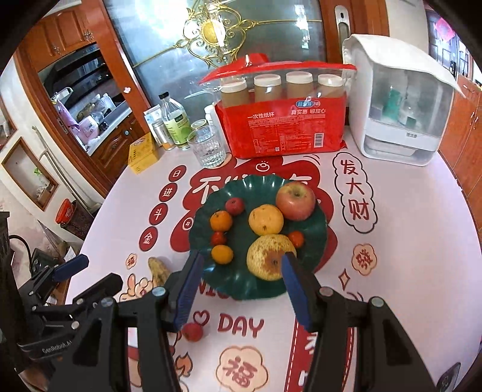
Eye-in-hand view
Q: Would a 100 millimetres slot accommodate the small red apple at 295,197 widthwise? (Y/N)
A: Y
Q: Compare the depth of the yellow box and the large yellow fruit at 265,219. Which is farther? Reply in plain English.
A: Of the two, the yellow box and the large yellow fruit at 265,219, the farther is the yellow box.
